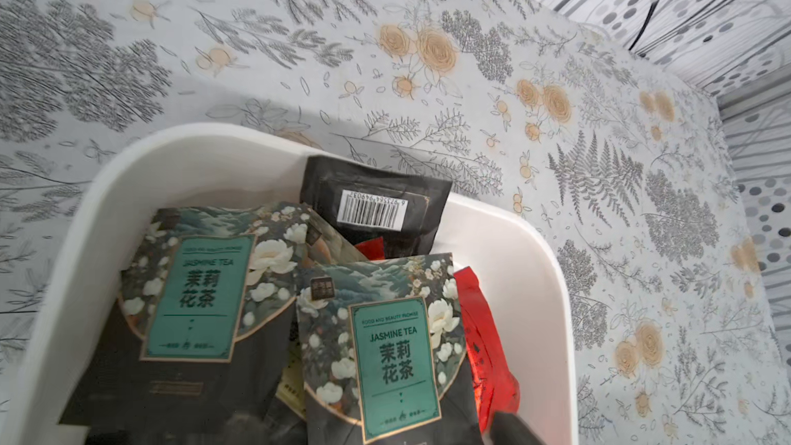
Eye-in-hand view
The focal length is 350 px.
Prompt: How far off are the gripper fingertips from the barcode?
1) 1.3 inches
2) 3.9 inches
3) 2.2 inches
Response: 2) 3.9 inches

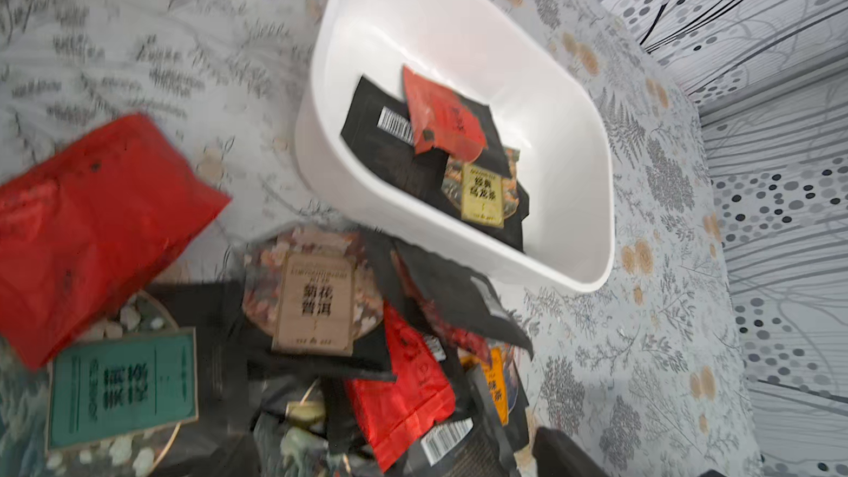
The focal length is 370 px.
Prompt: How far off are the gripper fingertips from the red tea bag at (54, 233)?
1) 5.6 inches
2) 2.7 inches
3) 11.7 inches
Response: 1) 5.6 inches

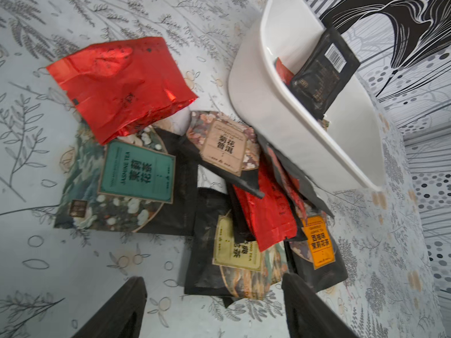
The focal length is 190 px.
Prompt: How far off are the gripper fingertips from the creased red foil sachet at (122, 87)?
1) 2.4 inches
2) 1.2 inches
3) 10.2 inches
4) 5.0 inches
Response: 4) 5.0 inches

